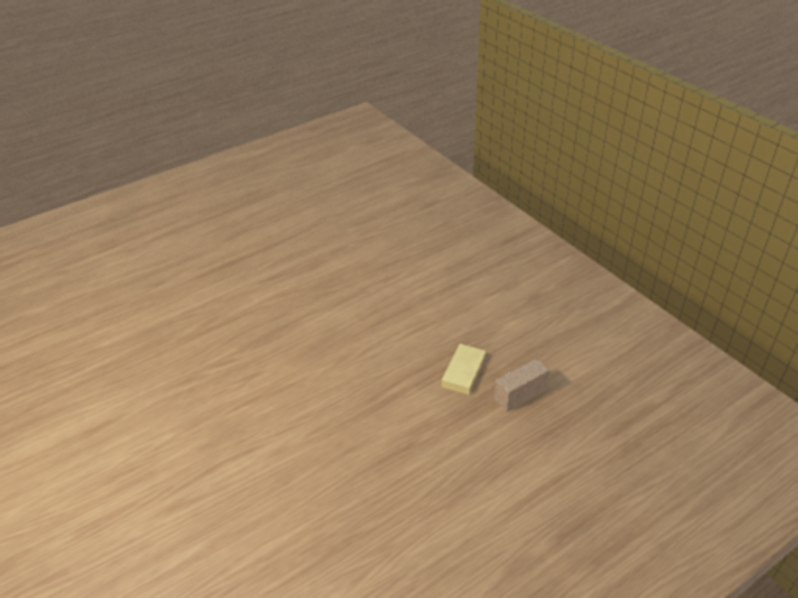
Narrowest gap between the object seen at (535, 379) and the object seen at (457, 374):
2.9cm
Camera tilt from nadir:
48°
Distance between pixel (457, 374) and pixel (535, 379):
9.0cm
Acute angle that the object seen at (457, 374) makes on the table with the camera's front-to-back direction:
24°
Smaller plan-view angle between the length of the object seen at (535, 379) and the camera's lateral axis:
33°
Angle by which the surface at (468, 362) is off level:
1°
